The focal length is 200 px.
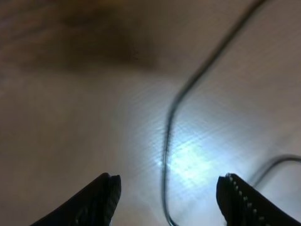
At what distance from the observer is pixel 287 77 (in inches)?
6.88

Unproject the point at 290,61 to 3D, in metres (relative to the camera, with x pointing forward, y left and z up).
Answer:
(0.171, -0.125, 0.047)

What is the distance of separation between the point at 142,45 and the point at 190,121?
7.7cm

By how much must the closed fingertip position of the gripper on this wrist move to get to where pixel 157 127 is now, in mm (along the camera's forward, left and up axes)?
(88, 1, 21)

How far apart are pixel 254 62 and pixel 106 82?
0.420ft

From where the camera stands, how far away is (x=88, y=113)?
178 mm

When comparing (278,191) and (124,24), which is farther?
(278,191)

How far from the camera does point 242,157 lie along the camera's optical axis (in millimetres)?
193

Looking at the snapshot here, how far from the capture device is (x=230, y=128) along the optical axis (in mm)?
186

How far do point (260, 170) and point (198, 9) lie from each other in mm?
164

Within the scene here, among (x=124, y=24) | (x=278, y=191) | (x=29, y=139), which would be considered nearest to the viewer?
(x=124, y=24)

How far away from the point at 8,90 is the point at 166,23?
13.7 cm

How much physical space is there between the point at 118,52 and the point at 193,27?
0.209ft

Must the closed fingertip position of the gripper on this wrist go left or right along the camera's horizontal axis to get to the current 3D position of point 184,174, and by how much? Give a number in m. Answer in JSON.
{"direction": "right", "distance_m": 0.025}

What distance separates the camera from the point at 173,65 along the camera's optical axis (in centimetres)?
17.0

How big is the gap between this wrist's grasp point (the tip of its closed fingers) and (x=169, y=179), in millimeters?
107

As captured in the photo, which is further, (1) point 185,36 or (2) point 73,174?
(2) point 73,174

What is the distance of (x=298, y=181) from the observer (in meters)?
0.203

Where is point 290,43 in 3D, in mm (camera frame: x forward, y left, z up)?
(167, -123, 61)

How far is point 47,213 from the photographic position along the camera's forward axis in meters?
0.202

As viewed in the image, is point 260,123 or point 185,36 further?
point 260,123

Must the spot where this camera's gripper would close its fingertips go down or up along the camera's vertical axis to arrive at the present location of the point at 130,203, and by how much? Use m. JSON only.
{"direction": "down", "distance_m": 0.055}

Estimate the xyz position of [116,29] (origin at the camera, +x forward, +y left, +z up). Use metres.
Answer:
(0.162, 0.026, 0.065)

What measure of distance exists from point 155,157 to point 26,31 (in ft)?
0.477

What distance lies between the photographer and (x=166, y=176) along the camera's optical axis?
19.6cm

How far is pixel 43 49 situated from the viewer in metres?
0.165

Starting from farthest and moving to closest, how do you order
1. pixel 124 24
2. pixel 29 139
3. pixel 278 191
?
pixel 278 191 → pixel 29 139 → pixel 124 24
